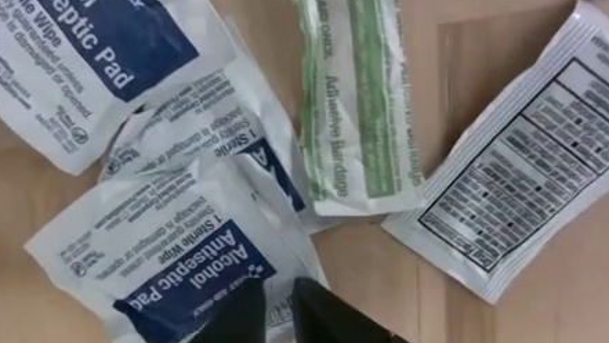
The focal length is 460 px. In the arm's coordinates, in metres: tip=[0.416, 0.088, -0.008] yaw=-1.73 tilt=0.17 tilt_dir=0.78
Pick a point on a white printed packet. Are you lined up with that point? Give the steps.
White printed packet: at (577, 123)
Where the gripper would land: (291, 301)
Error right in the image ≈ 0.058 m
Error up in the image ≈ 0.043 m
Image right, in the arm's axes = (cos(yaw), sin(yaw)) = (cos(-1.73), sin(-1.73)) = (-0.159, -0.987)
Image up, in the arm's axes = (-sin(yaw), cos(yaw)) = (0.987, -0.159)
Move = error right × image right + error up × image up = 0.058 × (-0.159, -0.987) + 0.043 × (0.987, -0.159) = (0.033, -0.064) m
Target = tip + move = (0.416, 0.088) + (0.033, -0.064) = (0.449, 0.024) m
Distance to move = √(0.033² + (-0.064)²) = 0.072 m
Lined up (within 0.02 m)? 0.072 ≥ 0.02, so no
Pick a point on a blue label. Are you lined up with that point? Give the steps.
Blue label: at (167, 306)
Where the gripper would land: (291, 301)
Error right in the image ≈ -0.029 m
Error up in the image ≈ 0.000 m
Image right, in the arm's axes = (cos(yaw), sin(yaw)) = (cos(-1.73), sin(-1.73)) = (-0.159, -0.987)
Image up, in the arm's axes = (-sin(yaw), cos(yaw)) = (0.987, -0.159)
Move = error right × image right + error up × image up = -0.029 × (-0.159, -0.987) + 0.000 × (0.987, -0.159) = (0.005, 0.029) m
Target = tip + move = (0.416, 0.088) + (0.005, 0.029) = (0.421, 0.117) m
Distance to move = √(0.005² + 0.029²) = 0.029 m
Lined up (within 0.02 m)? 0.029 ≥ 0.02, so no
